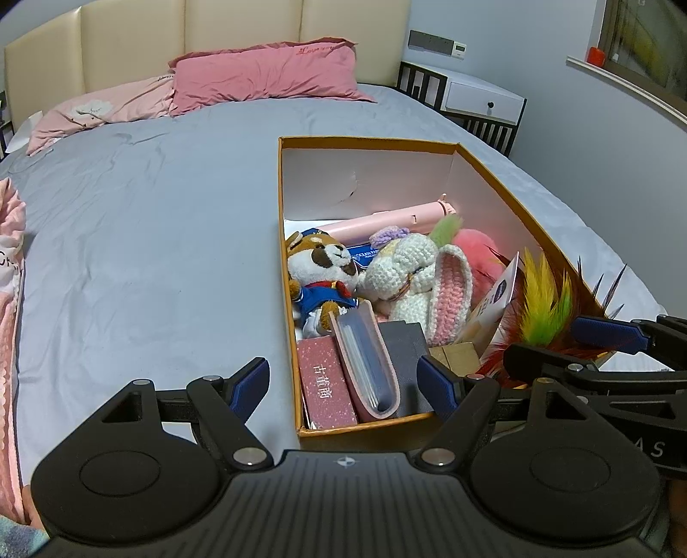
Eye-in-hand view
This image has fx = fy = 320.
(1) How far is the point at (382,73) from where the picture was taken in cm?
Solution: 118.1 cm.
(2) From this vantage point, how far off is the red booklet at (326,389) in cm?
Solution: 13.7 cm.
(3) How far from the camera would you say the coloured feather toy at (545,300) is in cm?
Solution: 21.2 cm.
(4) please estimate depth for the pink tube at (387,223)
(in cm)
Solution: 32.6 cm.
(5) Under 30 cm from the camera, the point at (585,268)? Yes or no?
Solution: No.
(6) Need depth of the sailor suit at (319,297) from the camera. (in cm)
Solution: 23.0 cm.
(7) Which is the more faraway one, the point at (101,159) or the pink card wallet at (367,365)?
Solution: The point at (101,159).
